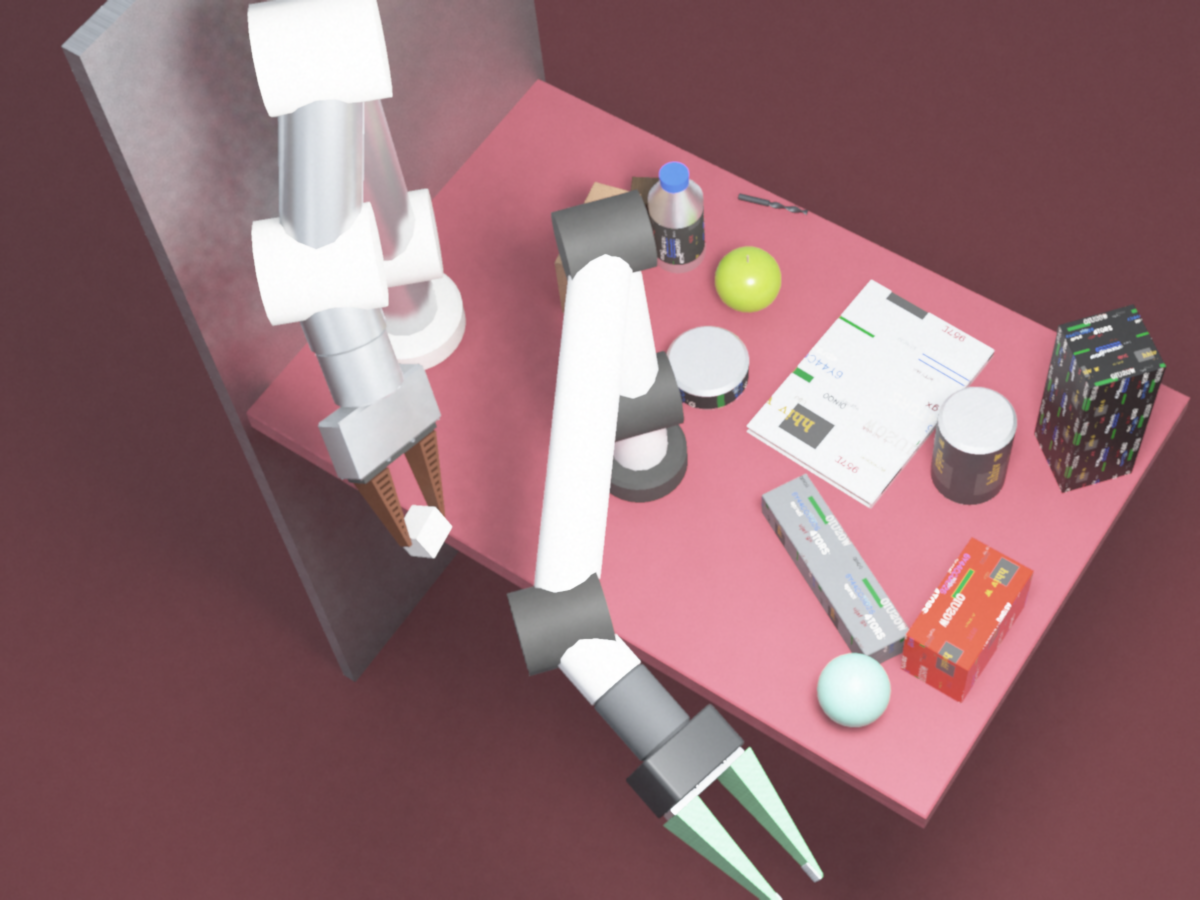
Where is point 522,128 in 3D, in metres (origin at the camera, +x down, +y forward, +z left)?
(-0.362, 2.234, 0.087)

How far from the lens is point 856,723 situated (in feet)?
5.93

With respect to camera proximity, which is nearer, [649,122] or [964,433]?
[964,433]

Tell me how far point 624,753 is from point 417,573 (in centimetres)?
36.7

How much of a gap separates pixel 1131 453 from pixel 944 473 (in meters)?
0.18

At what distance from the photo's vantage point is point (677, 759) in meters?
1.65

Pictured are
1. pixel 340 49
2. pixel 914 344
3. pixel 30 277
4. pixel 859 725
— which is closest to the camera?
pixel 340 49

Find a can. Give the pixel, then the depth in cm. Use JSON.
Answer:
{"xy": [709, 367], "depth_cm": 201.4}

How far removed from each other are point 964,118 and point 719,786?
1.15 m

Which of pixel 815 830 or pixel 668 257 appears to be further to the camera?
pixel 815 830

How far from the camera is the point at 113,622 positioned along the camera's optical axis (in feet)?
8.92

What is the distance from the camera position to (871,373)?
202.4 cm

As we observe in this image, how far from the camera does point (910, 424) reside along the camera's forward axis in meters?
1.99

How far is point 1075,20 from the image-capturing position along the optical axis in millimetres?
3139

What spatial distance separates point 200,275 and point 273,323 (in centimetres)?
21.6

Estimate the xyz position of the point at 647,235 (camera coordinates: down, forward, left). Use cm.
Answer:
(-18.9, 174.3, -4.2)

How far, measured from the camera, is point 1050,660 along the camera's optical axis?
259.3cm

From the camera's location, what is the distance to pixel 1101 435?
1.87 m
